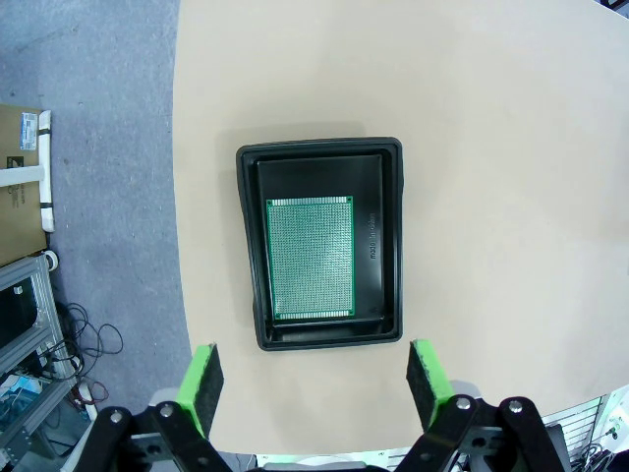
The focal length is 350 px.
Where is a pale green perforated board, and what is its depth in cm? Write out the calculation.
Position in the image: (311, 230)
Edge pixels: (309, 198), (313, 317)
Size in the image = sqrt((313 - 309)**2 + (317 - 198)**2) = 119 px
Actual size ~ 11.7 cm
Distance = focal length * actual size / size in the image = 350 * 11.7 / 119 = 34.4 cm
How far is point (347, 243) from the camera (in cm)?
32.9
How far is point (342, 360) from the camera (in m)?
0.36
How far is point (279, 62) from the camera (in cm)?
29.2
